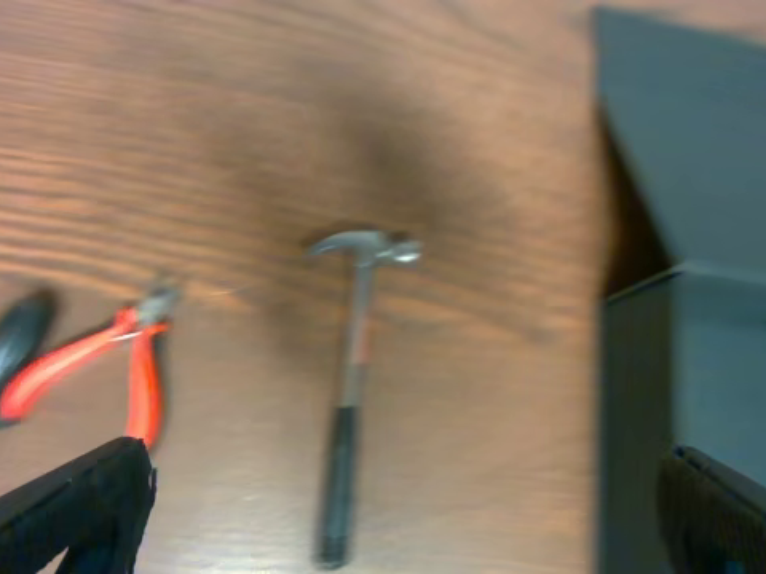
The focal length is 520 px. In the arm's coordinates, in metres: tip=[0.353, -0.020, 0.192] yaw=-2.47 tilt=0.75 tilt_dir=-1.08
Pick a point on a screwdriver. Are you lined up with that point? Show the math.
Screwdriver: at (8, 348)
Going straight down, the gripper lands at: (344, 448)
Error right in the image ~ -0.168 m
Error up in the image ~ 0.046 m
Image right, in the arm's axes = (cos(yaw), sin(yaw)) = (cos(-2.47), sin(-2.47)) = (-0.783, -0.622)
Image up, in the arm's axes = (-sin(yaw), cos(yaw)) = (0.622, -0.783)
Move = error right * image right + error up * image up = -0.168 * (-0.783, -0.622) + 0.046 * (0.622, -0.783) = (0.160, 0.068) m
New position = tip + move = (0.353, -0.020) + (0.160, 0.068) = (0.513, 0.048) m
Distance to move = sqrt(0.160**2 + 0.068**2) = 0.174 m
Lined up (within 0.02 m)? 0.174 >= 0.02, so no
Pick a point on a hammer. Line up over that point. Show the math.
Hammer: at (380, 249)
Going straight down, the gripper lands at: (344, 448)
Error right in the image ~ 0.016 m
Error up in the image ~ 0.114 m
Image right, in the arm's axes = (cos(yaw), sin(yaw)) = (cos(-2.47), sin(-2.47)) = (-0.783, -0.622)
Image up, in the arm's axes = (-sin(yaw), cos(yaw)) = (0.622, -0.783)
Move = error right * image right + error up * image up = 0.016 * (-0.783, -0.622) + 0.114 * (0.622, -0.783) = (0.058, -0.099) m
New position = tip + move = (0.353, -0.020) + (0.058, -0.099) = (0.411, -0.119) m
Distance to move = sqrt(0.058**2 + (-0.099)**2) = 0.115 m
Lined up to begin with (within 0.02 m)? 0.115 >= 0.02, so no
